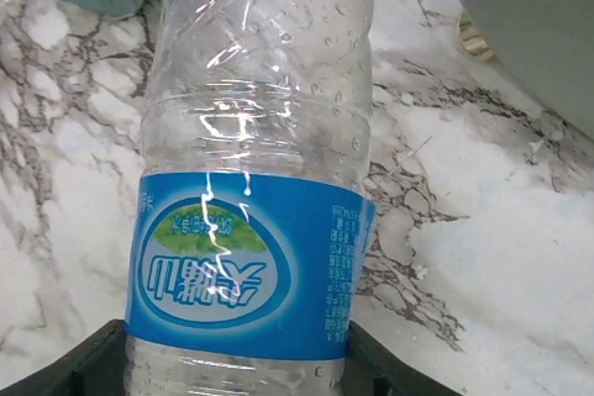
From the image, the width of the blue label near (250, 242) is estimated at 5.4 centimeters.
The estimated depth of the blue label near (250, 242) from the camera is 11.6 centimeters.
